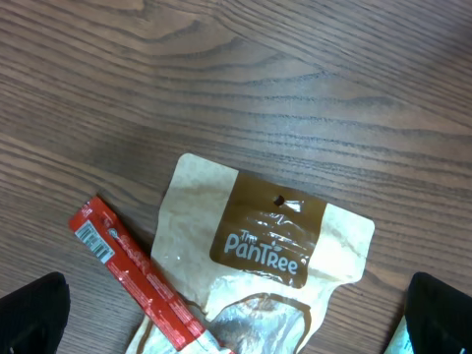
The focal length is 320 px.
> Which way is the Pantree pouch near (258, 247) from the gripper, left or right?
My answer: right.
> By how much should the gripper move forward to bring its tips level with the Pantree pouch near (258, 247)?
Around 10.6 cm to go.
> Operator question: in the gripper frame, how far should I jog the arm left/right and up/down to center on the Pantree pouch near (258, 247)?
You'd move 1.8 cm right and 6.7 cm down.
